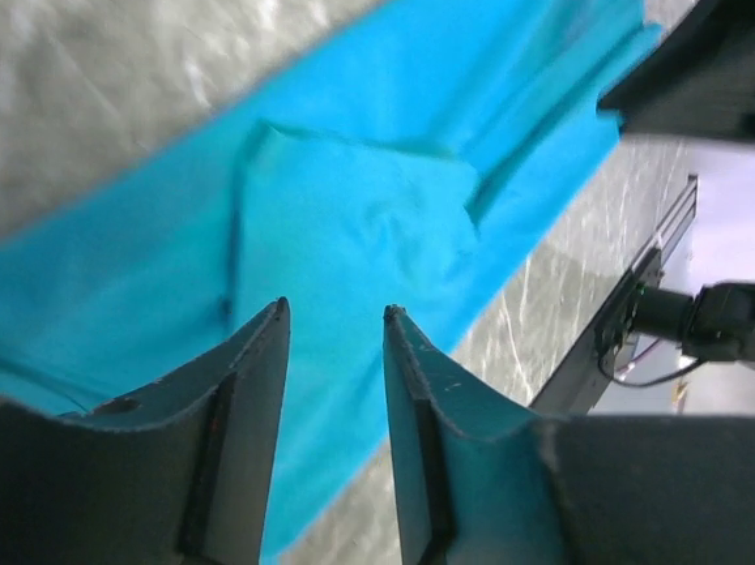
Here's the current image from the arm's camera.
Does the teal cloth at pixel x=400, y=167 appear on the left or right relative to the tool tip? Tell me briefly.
From what I can see, right.
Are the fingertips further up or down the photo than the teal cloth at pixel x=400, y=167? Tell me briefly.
The fingertips are further down in the photo.
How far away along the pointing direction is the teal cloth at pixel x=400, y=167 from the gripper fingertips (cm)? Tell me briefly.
I'd say 12.7 centimetres.
